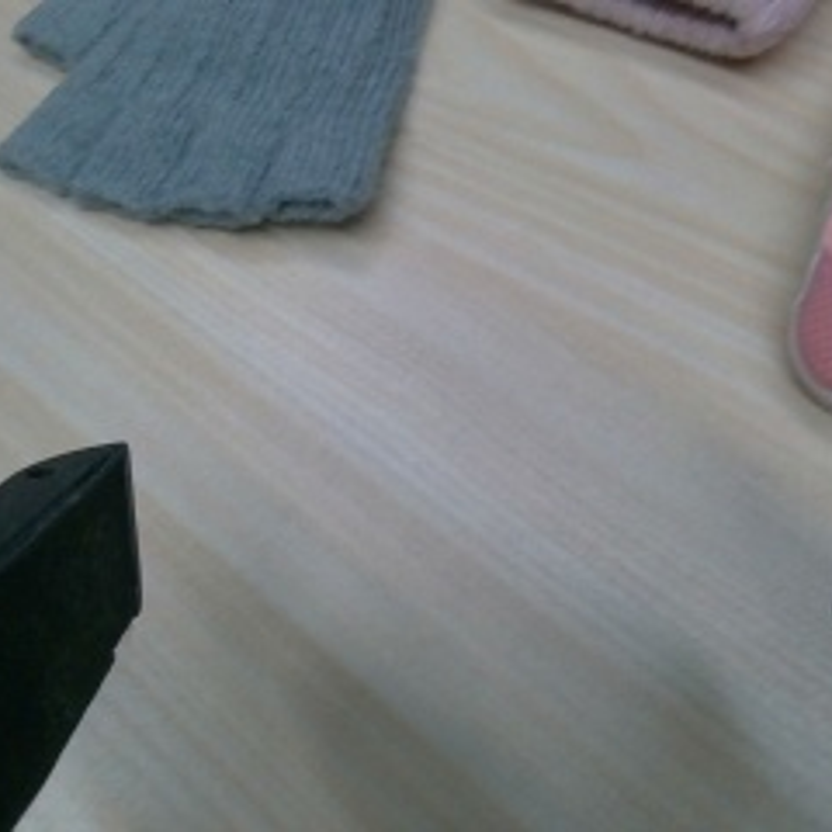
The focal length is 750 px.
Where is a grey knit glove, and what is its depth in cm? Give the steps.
Position in the image: (234, 95)
Edges: (32, 114), (400, 114)
Span in the image = 400 - 32 = 368 px
Actual span ≈ 9.0 cm
Depth = focal length * actual span / span in the image = 750 * 9.0 / 368 = 18.3 cm
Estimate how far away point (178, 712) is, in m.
0.120
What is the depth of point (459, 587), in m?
0.128
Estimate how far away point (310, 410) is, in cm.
14.6
